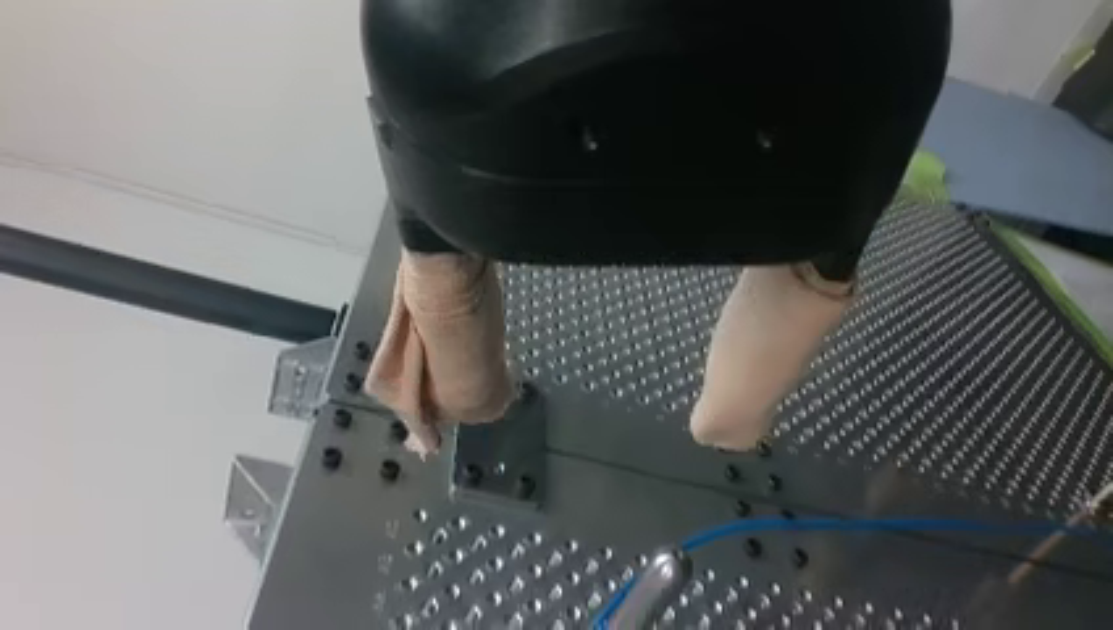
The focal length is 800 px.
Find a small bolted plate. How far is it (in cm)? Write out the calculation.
Pixel: (502, 465)
Endpoints: (458, 438), (545, 444)
Size in the image = √((545 - 458)² + (444 - 438)²) = 87 px
True size ≈ 5.2 cm
Distance = focal length · true size / size in the image = 800 · 5.2 / 87 = 47.8 cm
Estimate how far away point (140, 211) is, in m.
1.59
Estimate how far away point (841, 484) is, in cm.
54.4
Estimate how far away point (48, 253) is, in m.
0.50
